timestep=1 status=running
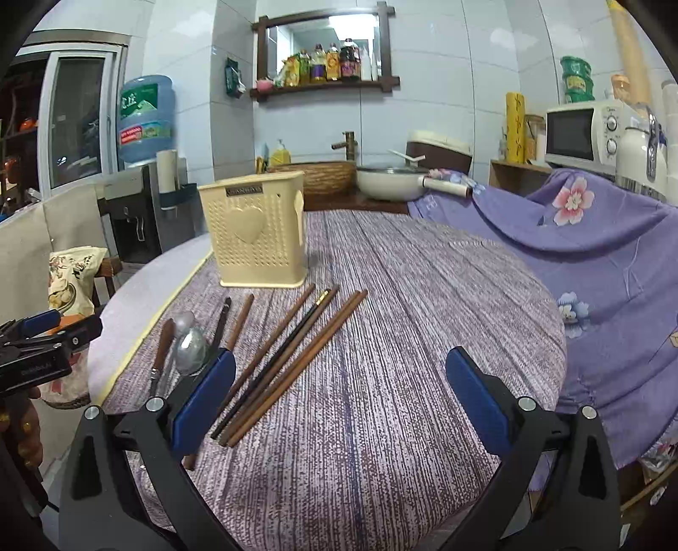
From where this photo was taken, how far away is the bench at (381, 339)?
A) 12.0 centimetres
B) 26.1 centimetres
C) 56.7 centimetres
B
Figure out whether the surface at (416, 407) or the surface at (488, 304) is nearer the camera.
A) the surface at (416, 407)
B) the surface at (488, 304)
A
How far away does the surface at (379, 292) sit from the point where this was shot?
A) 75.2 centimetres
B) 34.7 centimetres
B
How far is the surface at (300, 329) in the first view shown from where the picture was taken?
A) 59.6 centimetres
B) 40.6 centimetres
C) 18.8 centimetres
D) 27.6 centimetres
D
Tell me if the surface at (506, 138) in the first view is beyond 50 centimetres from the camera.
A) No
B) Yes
B
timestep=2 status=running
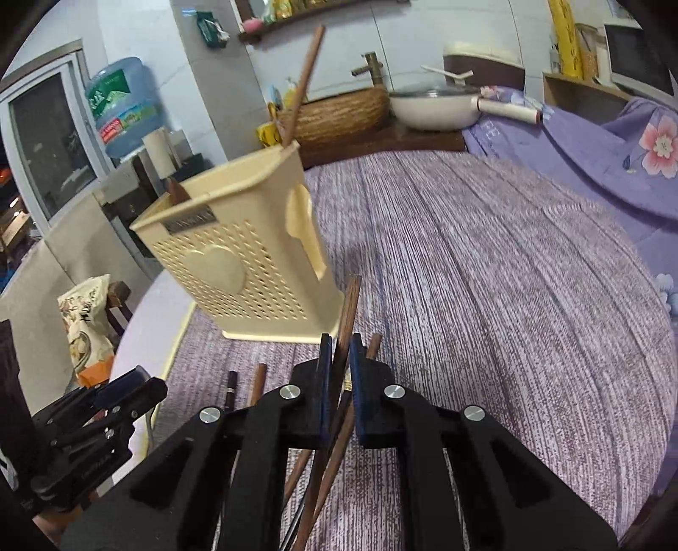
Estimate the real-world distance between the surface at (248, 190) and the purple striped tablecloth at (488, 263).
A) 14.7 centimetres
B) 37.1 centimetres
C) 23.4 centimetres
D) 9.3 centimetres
C
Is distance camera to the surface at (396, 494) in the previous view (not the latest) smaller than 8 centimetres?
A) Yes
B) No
B
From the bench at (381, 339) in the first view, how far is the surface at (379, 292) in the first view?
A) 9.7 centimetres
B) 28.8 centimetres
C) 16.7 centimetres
A
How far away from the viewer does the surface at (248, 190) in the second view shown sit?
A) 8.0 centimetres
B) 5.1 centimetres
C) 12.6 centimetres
C
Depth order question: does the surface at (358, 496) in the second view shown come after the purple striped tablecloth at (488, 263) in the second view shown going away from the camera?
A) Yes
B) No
B
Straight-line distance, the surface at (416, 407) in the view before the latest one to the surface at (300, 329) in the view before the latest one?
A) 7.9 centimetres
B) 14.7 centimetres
B
